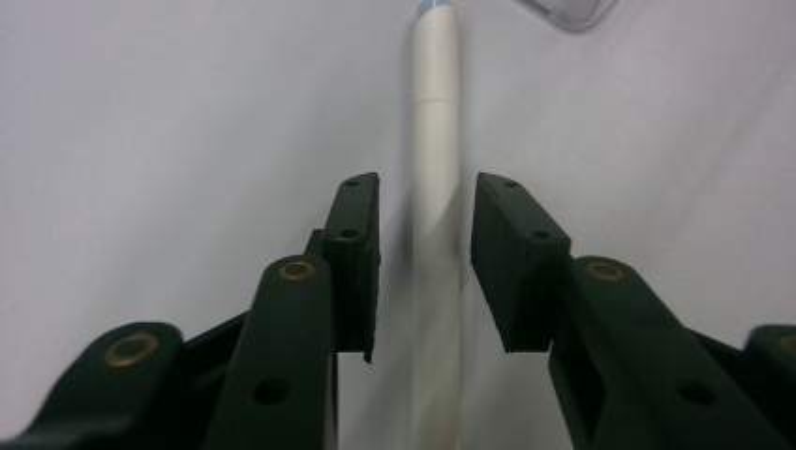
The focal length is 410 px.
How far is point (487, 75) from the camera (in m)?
0.12
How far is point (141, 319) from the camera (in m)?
0.13
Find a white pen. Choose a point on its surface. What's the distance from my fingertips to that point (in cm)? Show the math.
Where the fingertips would meet: at (434, 232), depth ≈ 11.2 cm
White pen: at (436, 141), depth ≈ 10.1 cm
Ahead = object depth - fingertip depth = 10.1 - 11.2 = -1.1 cm
Right of the fingertips ≈ 0.0 cm
Down from the fingertips ≈ -2.3 cm
Total distance = sqrt(ahead^2 + right^2 + down^2) = sqrt((-1.1)^2 + 0.0^2 + (-2.3)^2) = 2.5 cm
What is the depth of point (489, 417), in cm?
11.8
